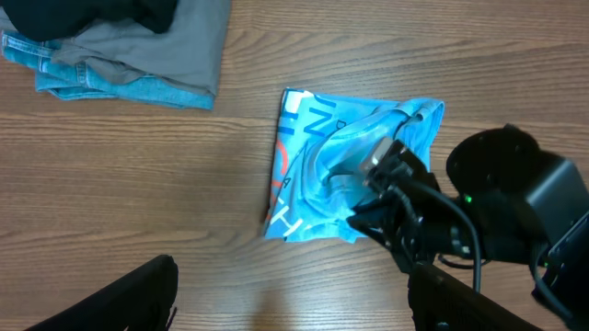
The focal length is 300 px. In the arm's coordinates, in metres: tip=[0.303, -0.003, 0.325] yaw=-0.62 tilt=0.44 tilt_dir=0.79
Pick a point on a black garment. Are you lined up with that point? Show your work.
Black garment: at (48, 19)
Going straight down, the gripper lands at: (277, 188)
Gap right in the image ~ -0.235 m
Gap up in the image ~ 0.175 m
Image right, in the arm's axes = (cos(yaw), sin(yaw)) = (cos(-0.62), sin(-0.62)) = (0.814, -0.581)
Image up, in the arm's axes = (-sin(yaw), cos(yaw)) = (0.581, 0.814)
Move = gap right * image right + gap up * image up = -0.235 * (0.814, -0.581) + 0.175 * (0.581, 0.814) = (-0.090, 0.279) m
Target = tip + move = (0.303, -0.003) + (-0.090, 0.279) = (0.213, 0.276) m
Distance to move = sqrt((-0.090)**2 + 0.279**2) = 0.293 m
Lined up (within 0.02 m)? 0.293 >= 0.02, so no
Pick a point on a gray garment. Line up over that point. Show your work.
Gray garment: at (125, 51)
Going straight down, the gripper lands at: (277, 188)
Gap right in the image ~ -0.177 m
Gap up in the image ~ 0.159 m
Image right, in the arm's axes = (cos(yaw), sin(yaw)) = (cos(-0.62), sin(-0.62)) = (0.814, -0.581)
Image up, in the arm's axes = (-sin(yaw), cos(yaw)) = (0.581, 0.814)
Move = gap right * image right + gap up * image up = -0.177 * (0.814, -0.581) + 0.159 * (0.581, 0.814) = (-0.052, 0.232) m
Target = tip + move = (0.303, -0.003) + (-0.052, 0.232) = (0.251, 0.229) m
Distance to move = sqrt((-0.052)**2 + 0.232**2) = 0.238 m
Lined up before the move (within 0.02 m)? 0.238 >= 0.02, so no
